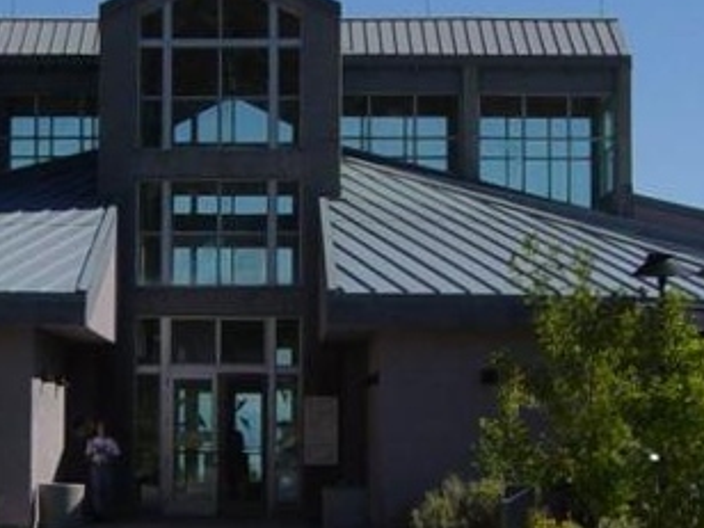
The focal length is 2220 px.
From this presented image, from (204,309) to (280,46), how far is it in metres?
4.49

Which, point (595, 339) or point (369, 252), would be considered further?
point (369, 252)

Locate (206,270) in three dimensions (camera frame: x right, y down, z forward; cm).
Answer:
(-234, 11, 3578)

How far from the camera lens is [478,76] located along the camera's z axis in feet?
146

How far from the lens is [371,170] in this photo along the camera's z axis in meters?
39.3

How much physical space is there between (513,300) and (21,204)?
1004 cm

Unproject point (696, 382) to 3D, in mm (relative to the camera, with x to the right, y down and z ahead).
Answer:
(3353, 1159, 21989)

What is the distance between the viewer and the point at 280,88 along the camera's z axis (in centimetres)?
3617

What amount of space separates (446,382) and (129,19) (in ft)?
29.6

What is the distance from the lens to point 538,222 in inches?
1426

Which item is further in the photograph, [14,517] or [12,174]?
[12,174]

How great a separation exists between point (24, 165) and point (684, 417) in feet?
80.5

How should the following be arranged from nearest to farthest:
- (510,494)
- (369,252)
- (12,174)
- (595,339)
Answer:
(595,339) → (510,494) → (369,252) → (12,174)

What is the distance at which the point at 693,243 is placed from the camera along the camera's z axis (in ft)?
128

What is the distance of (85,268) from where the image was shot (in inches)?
1224

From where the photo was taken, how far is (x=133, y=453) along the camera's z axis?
35382 millimetres

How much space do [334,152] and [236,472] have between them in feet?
17.7

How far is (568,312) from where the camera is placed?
23113mm

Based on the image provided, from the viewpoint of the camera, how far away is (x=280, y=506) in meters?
35.7

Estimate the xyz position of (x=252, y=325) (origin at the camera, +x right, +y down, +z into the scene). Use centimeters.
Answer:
(-159, 99, 3565)

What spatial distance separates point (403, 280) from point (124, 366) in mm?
6218

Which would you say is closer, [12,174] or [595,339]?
[595,339]

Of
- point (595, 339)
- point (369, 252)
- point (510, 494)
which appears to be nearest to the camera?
point (595, 339)
